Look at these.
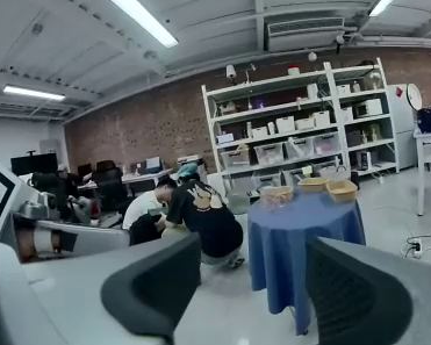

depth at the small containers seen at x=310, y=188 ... 0.81 metres
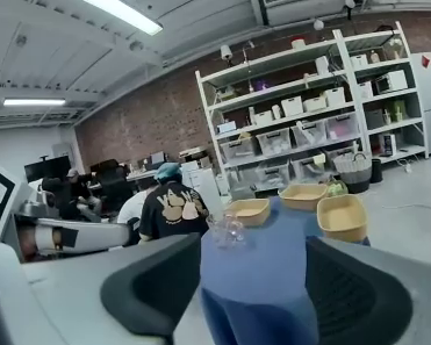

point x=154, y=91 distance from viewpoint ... 3.33 metres
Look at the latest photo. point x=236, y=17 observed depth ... 2.16 metres
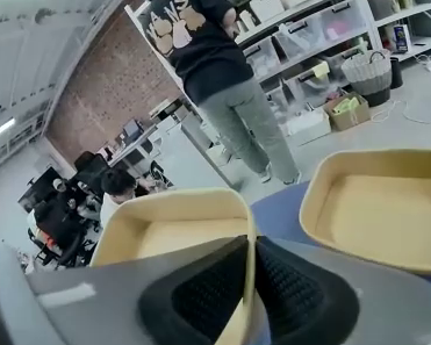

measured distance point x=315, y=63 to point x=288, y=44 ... 0.39 metres
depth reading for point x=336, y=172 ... 0.20 metres
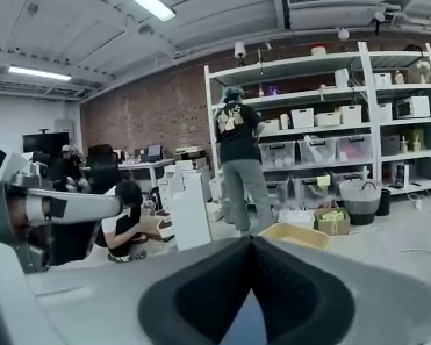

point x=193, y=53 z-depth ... 2.69 metres
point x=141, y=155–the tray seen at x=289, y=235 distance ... 3.56 metres
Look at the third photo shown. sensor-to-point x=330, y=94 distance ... 1.33 metres
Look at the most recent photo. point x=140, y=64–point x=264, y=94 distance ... 2.84 metres
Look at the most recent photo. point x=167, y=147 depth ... 3.32 metres
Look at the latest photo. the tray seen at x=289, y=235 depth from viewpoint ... 0.45 metres
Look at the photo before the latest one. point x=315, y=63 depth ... 1.34 metres
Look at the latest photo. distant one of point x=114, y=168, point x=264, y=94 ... point x=114, y=168
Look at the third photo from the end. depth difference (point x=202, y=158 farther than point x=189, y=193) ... 1.71 metres
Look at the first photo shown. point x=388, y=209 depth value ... 1.28 metres
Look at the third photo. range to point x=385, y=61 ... 0.75 metres
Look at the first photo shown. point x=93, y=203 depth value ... 3.35 metres
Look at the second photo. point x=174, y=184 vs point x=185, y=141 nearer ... point x=174, y=184
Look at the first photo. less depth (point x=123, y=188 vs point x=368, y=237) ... point x=368, y=237
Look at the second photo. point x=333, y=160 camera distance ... 1.67 metres
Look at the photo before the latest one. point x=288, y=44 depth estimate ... 1.18 metres
